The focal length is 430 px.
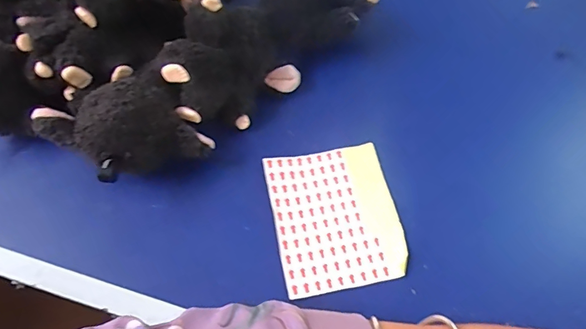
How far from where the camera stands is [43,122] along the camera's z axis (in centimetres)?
33.5

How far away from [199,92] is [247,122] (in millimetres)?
52

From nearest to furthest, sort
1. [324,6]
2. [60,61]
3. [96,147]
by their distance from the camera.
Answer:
[96,147] < [60,61] < [324,6]

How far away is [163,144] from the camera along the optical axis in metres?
0.339

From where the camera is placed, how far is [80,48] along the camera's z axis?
1.178 feet

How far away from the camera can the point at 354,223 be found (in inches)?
14.07

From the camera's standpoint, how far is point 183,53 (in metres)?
0.345

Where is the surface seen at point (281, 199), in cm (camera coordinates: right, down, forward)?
(-1.0, 3.0, 36.4)

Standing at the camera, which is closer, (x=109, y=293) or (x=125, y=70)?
(x=109, y=293)

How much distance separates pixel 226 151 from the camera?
1.224ft

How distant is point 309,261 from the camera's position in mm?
342

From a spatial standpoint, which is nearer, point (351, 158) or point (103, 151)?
point (103, 151)

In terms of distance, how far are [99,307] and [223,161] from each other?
0.479 feet

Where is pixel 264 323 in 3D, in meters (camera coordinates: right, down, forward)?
(-0.017, 0.097, 0.263)

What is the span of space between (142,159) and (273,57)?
151 millimetres

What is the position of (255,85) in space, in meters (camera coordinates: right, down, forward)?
(-0.035, -0.073, 0.399)

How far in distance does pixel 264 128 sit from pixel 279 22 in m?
0.096

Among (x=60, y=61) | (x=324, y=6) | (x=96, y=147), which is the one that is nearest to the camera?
(x=96, y=147)

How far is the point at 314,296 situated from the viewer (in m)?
0.329

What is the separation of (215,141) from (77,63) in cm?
13.2

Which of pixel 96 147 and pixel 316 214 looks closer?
pixel 96 147

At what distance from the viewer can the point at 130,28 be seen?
1.222 feet

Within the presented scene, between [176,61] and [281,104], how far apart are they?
4.41 inches
